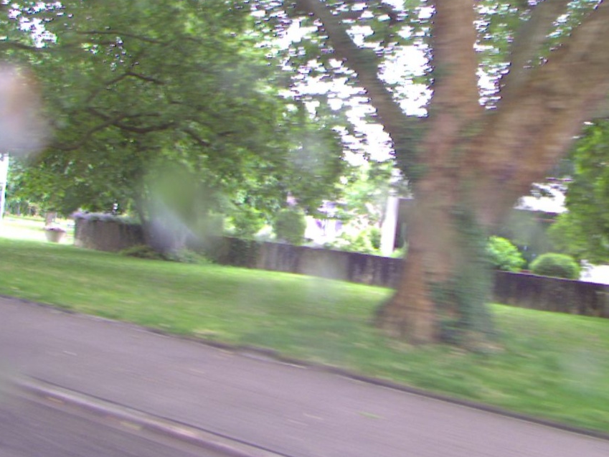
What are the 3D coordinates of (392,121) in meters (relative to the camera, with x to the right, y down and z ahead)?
(1.30, -1.49, 10.35)

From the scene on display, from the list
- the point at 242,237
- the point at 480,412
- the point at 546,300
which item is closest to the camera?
the point at 480,412

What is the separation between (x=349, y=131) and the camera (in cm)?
1872

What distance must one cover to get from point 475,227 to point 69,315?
251 inches

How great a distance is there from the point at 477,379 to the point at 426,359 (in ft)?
2.71

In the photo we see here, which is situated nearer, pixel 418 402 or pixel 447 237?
pixel 418 402

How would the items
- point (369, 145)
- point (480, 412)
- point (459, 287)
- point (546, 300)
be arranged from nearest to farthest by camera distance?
point (480, 412)
point (459, 287)
point (369, 145)
point (546, 300)

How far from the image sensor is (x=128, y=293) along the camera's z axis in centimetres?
1407

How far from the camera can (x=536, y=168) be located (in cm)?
1068

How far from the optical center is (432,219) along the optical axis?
981cm

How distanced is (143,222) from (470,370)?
26410 mm

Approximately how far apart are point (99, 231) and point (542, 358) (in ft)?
101

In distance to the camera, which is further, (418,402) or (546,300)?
(546,300)

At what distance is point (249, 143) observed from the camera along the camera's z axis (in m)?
18.3

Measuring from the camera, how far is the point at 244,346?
925 centimetres

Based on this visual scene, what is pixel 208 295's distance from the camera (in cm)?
1630

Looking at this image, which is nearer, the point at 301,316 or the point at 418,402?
the point at 418,402

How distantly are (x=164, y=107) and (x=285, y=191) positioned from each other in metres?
4.84

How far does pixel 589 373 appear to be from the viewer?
8.87m

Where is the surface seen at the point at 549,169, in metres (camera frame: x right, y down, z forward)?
(3.81, -0.87, 10.79)

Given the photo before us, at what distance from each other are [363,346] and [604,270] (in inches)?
983

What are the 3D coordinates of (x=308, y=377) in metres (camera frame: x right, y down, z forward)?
(0.06, 1.67, 8.18)

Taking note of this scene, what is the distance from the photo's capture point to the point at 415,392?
774cm
